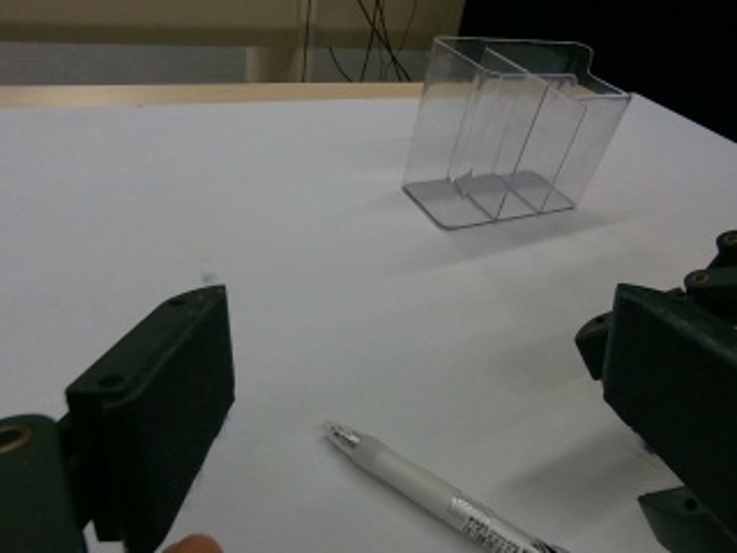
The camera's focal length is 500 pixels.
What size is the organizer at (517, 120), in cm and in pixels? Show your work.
Actual size ~ 12.3 cm
Edge pixels: (500, 220), (536, 42)
Apparent size = sqrt((536 - 500)**2 + (220 - 42)**2) = 182 px
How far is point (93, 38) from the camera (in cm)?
144.7
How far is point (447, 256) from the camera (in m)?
0.30
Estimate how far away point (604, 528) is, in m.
0.18
